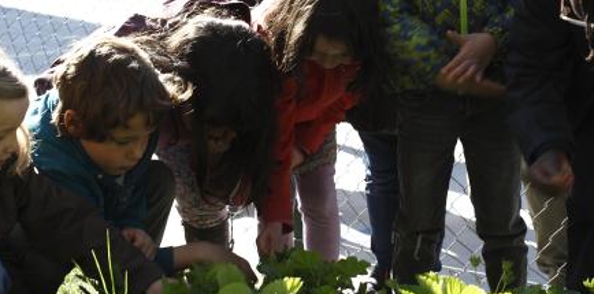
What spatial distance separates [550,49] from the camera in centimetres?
294

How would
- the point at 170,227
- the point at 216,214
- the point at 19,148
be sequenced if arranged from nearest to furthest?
the point at 19,148 < the point at 216,214 < the point at 170,227

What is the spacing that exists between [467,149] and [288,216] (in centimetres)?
51

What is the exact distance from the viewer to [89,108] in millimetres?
2943

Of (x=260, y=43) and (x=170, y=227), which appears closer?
(x=260, y=43)

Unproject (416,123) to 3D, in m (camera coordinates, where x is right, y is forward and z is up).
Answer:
(0.31, 3.36, 0.06)

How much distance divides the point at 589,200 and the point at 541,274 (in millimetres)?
1138

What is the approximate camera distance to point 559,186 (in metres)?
2.88

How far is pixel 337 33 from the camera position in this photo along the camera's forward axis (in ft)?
10.2

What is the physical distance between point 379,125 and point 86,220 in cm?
89

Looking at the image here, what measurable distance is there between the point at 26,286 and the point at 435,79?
1.12 metres

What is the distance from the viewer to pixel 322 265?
106 inches

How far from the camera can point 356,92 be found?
3.26m

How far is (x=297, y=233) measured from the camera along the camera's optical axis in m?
3.95

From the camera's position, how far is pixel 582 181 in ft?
9.97

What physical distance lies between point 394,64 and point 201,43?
505 millimetres

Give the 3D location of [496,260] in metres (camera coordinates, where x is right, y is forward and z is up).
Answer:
(0.52, 3.39, -0.30)

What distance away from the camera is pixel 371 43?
10.4 feet

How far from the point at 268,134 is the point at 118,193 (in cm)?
42

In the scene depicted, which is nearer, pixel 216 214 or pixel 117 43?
pixel 117 43

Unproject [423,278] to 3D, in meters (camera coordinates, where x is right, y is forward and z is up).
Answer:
(0.24, 2.44, -0.25)

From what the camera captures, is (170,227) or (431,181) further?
(170,227)

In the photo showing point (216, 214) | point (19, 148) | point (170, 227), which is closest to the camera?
point (19, 148)
